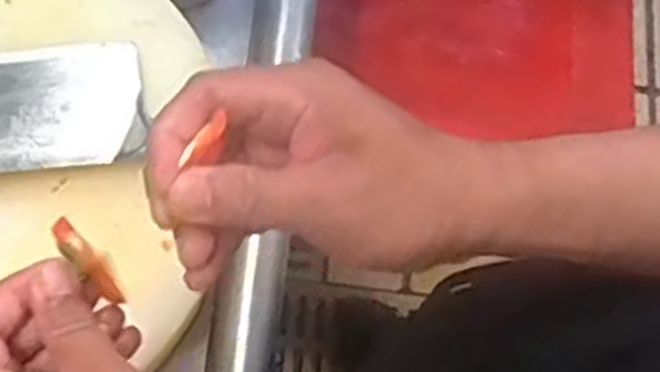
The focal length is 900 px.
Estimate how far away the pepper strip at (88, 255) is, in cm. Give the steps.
Edge pixels: (57, 220), (121, 304)
Actual span ≈ 4.6 cm
Span in pixels = sqrt((121 - 57)^2 + (304 - 220)^2) = 106 px
Distance = focal length * actual span / span in pixels = 900 * 4.6 / 106 = 39.1 cm
